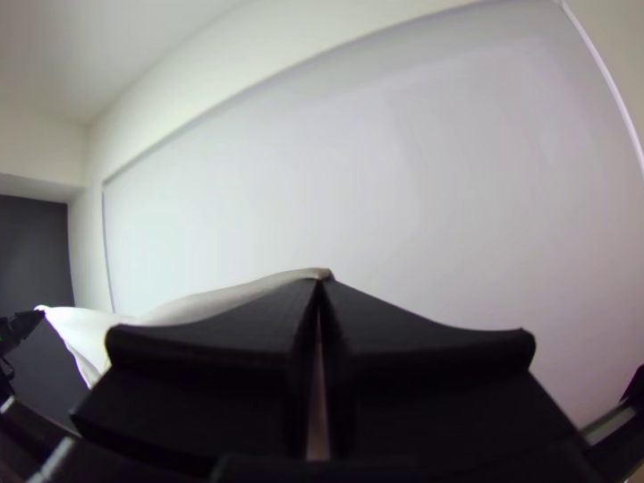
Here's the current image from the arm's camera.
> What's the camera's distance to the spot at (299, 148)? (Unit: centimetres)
70.6
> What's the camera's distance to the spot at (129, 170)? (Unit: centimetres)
102.2
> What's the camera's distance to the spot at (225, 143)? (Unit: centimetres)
79.7
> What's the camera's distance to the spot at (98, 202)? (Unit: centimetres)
114.1
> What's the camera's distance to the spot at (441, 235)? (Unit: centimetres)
59.3
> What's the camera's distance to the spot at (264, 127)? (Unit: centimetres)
74.5
